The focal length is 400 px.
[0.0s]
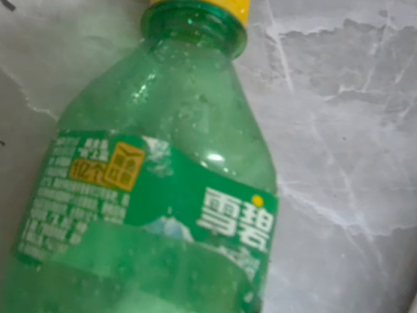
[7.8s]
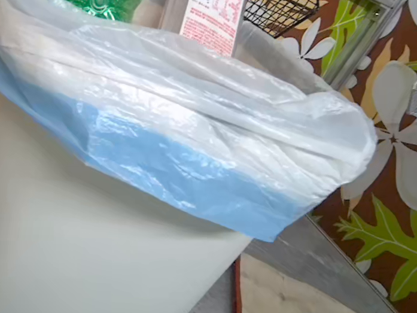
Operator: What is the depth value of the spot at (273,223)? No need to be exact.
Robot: About 228 millimetres.
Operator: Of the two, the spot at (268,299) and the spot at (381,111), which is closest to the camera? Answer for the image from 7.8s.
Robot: The spot at (268,299).
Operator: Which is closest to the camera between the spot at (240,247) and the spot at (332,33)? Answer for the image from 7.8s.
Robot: The spot at (240,247).
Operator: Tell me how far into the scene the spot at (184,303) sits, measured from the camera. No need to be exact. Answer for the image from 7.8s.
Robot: About 311 millimetres.
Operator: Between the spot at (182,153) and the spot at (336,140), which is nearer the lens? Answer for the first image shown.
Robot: The spot at (182,153).
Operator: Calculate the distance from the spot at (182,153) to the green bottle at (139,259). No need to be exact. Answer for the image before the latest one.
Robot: About 22 millimetres.
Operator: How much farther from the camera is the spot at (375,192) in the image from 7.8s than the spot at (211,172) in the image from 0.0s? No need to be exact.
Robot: 803 millimetres.
